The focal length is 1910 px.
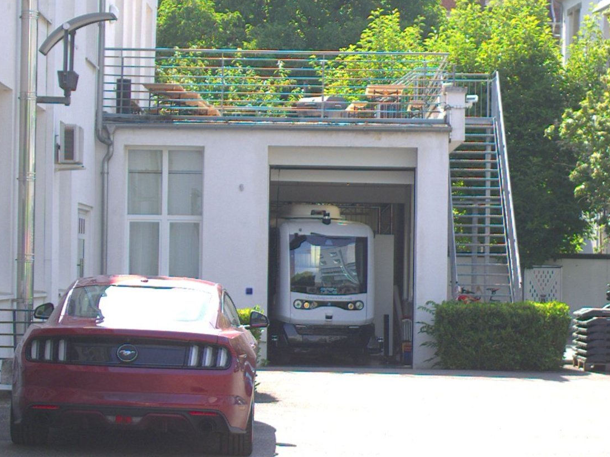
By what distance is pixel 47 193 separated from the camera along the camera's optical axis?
74.0 feet

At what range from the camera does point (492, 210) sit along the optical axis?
37448 millimetres

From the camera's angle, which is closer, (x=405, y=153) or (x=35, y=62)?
(x=35, y=62)

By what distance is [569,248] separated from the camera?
41.8m

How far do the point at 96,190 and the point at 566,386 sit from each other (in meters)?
8.11

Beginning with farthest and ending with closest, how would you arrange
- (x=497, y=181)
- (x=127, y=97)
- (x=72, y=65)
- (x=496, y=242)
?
(x=497, y=181)
(x=496, y=242)
(x=127, y=97)
(x=72, y=65)

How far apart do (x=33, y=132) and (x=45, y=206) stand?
94cm

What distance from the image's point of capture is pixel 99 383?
14.2 meters

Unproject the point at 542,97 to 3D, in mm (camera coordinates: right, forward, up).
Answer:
(5281, 42345, 2879)

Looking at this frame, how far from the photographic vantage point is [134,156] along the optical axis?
31.4 m

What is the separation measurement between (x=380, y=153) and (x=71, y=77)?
25.7ft

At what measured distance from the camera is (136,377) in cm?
1416

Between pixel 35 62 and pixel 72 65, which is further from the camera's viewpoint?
pixel 72 65

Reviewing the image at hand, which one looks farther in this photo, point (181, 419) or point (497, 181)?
point (497, 181)

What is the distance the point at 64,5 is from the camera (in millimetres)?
25381

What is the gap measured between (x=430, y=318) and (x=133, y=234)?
20.5 feet

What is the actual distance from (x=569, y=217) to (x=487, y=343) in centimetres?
1331

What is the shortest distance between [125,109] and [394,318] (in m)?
6.37

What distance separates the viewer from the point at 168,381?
46.6 ft

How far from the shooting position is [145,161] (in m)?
31.7

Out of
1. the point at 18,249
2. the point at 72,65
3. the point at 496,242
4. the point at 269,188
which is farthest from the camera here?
the point at 496,242

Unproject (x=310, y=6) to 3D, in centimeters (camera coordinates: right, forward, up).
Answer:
(15, 6033, 697)

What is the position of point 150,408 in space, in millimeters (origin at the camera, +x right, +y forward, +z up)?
(-1145, 14148, -1328)
